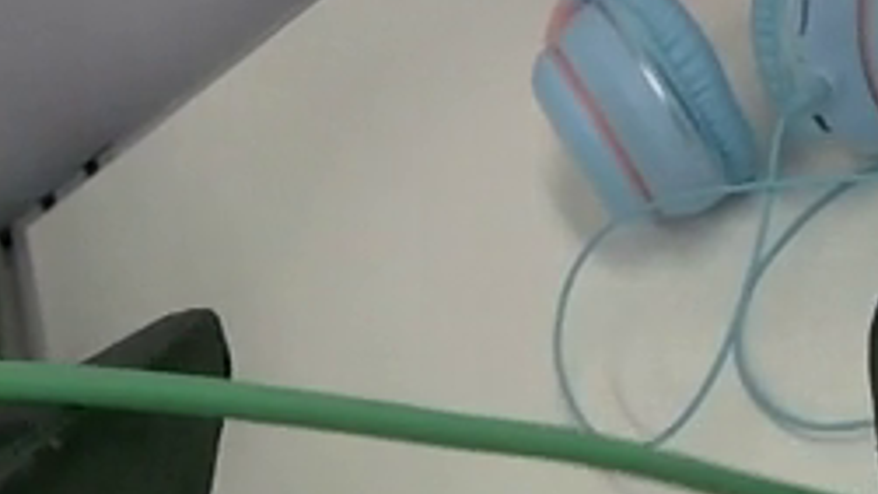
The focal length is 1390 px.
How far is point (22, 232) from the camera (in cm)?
71.3
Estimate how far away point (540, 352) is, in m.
0.48
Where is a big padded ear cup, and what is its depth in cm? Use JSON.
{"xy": [631, 85], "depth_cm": 42.9}
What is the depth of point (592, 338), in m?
0.47
